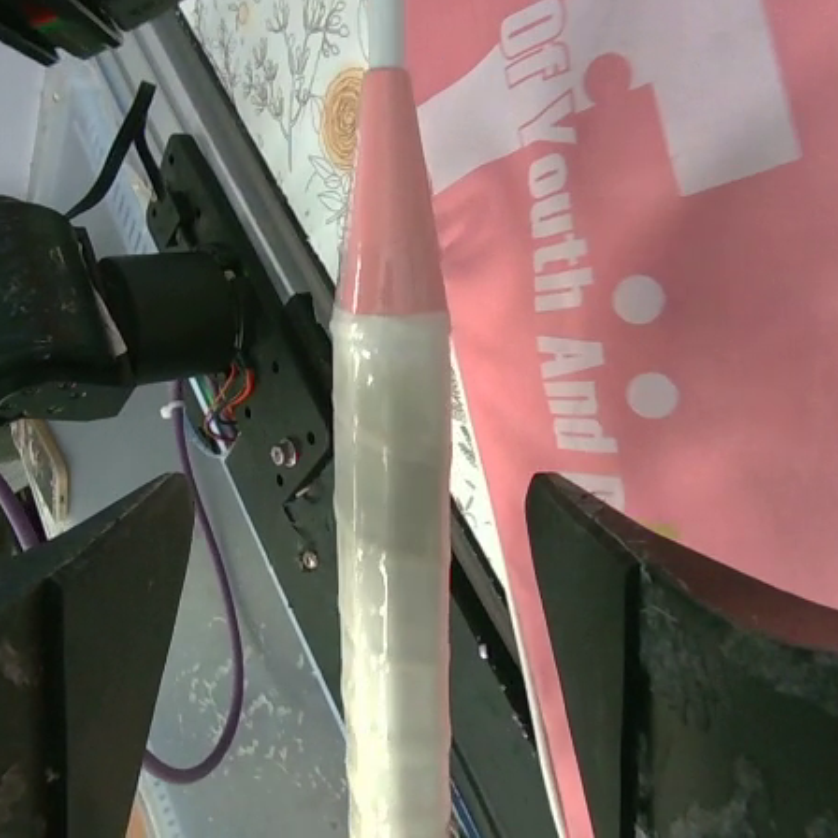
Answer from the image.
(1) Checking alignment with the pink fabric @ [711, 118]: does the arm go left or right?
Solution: right
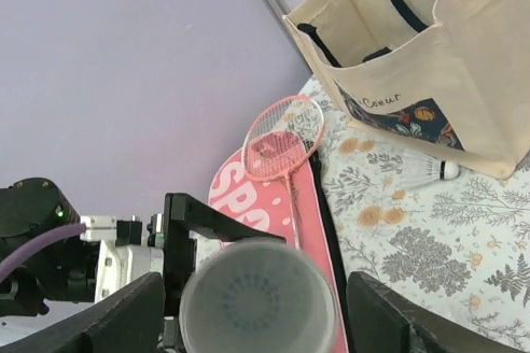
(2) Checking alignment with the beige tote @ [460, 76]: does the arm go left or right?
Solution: right
